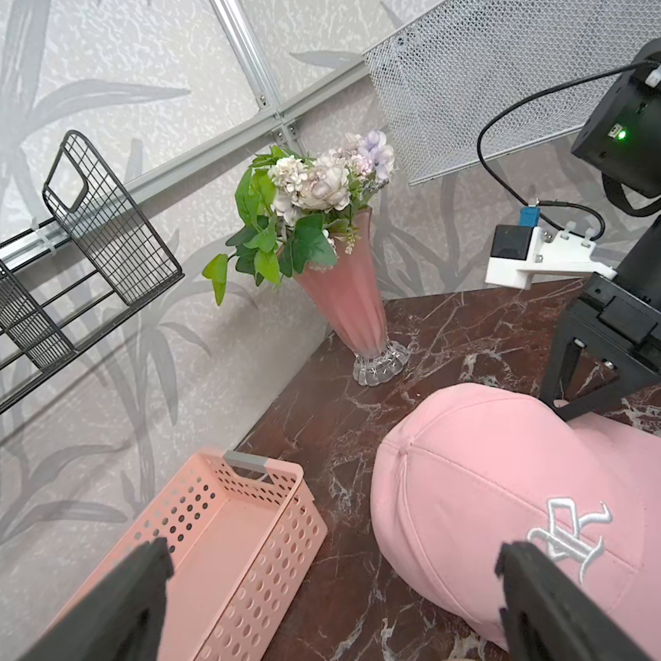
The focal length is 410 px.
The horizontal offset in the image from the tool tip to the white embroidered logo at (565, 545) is twelve centimetres to the right.
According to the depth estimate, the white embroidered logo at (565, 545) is twenty-one centimetres from the camera.
